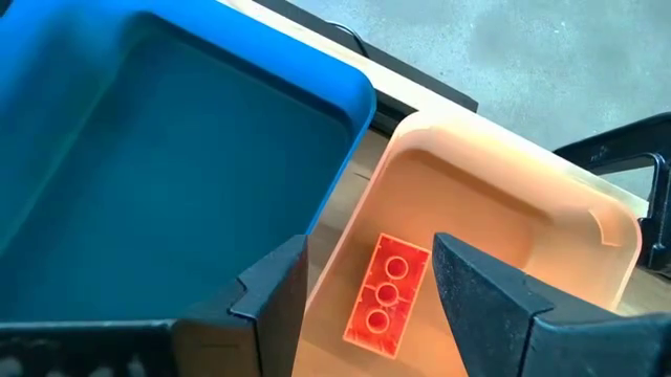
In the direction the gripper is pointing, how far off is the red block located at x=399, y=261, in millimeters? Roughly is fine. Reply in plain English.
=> I'd say 79 mm.
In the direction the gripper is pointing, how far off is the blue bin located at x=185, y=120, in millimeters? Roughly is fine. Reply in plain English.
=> I'd say 138 mm.
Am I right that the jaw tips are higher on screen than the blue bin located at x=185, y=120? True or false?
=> False.
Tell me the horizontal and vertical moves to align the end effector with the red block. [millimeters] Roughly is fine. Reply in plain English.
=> Shift it 24 mm right and 56 mm down.
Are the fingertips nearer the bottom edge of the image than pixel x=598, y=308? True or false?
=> False.
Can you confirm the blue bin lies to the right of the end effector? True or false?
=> false
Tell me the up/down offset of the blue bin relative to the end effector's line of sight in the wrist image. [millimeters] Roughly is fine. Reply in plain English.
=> 18 mm up.
